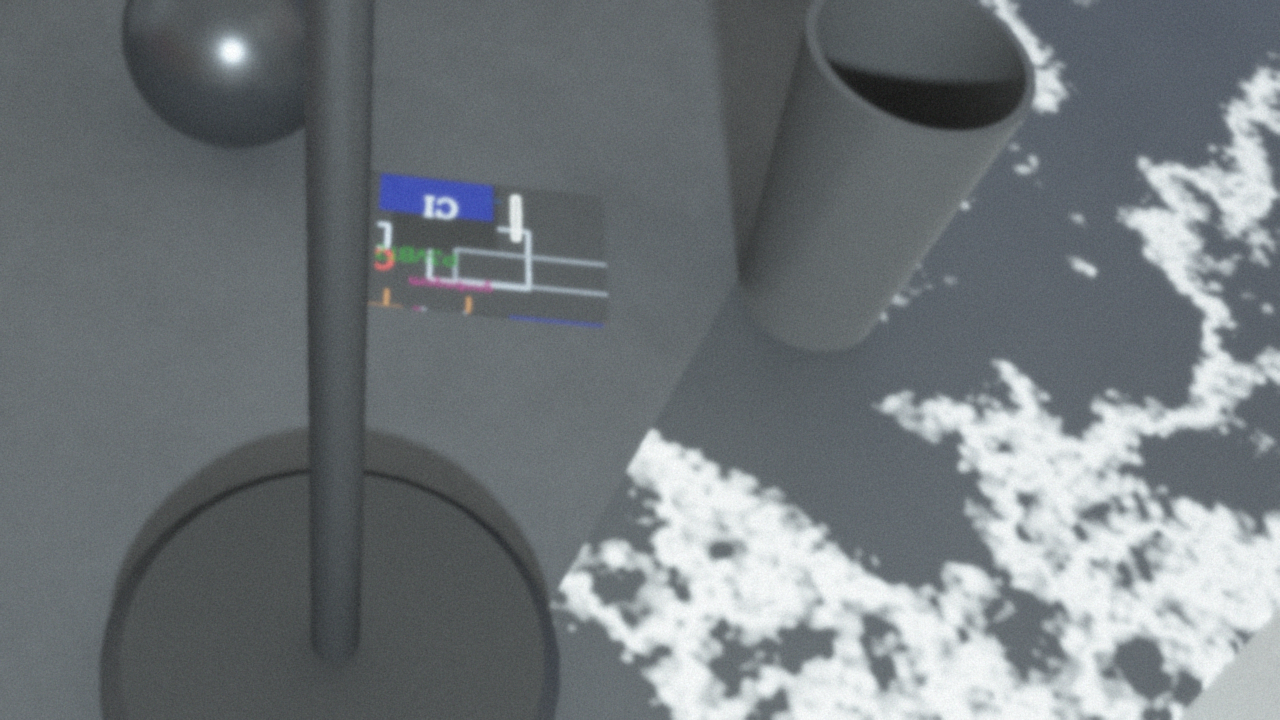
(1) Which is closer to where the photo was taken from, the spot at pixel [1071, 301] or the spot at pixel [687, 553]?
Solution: The spot at pixel [687, 553]
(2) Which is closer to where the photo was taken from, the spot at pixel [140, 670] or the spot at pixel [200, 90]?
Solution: The spot at pixel [140, 670]
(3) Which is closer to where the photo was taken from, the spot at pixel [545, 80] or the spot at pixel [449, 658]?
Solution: The spot at pixel [449, 658]
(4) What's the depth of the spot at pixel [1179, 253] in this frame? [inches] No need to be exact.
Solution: About 23 inches
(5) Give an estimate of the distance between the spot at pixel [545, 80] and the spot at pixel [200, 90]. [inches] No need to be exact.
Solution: About 5 inches
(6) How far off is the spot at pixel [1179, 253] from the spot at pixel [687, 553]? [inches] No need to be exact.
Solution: About 9 inches
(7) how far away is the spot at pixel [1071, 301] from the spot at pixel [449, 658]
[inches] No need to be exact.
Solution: About 10 inches
